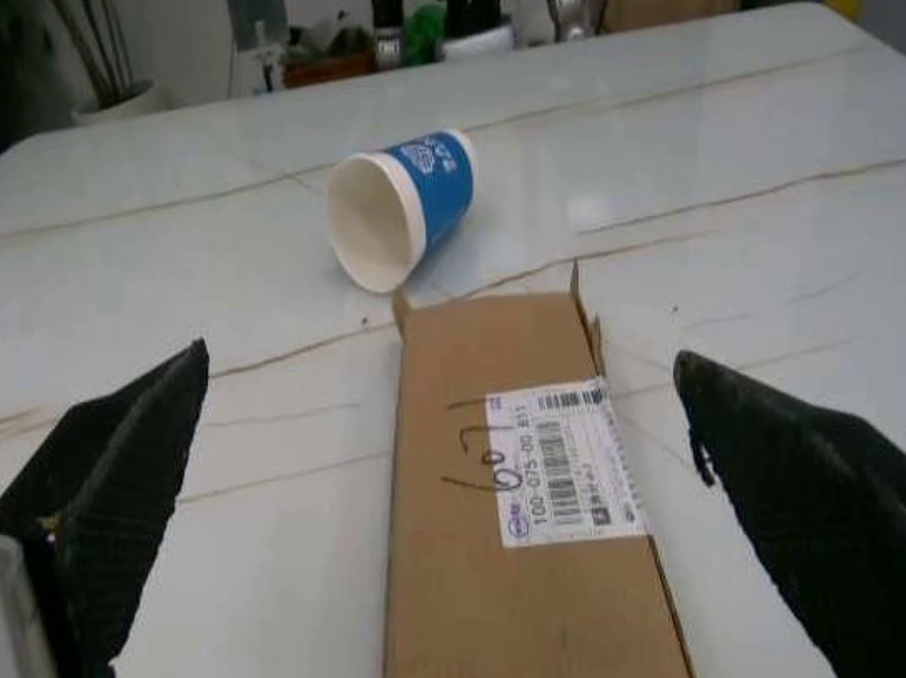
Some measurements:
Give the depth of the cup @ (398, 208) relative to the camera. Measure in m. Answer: 0.399
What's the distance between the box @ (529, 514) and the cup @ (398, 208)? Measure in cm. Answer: 23.0
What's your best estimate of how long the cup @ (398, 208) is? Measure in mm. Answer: 118
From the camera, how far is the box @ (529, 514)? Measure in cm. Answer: 21.3
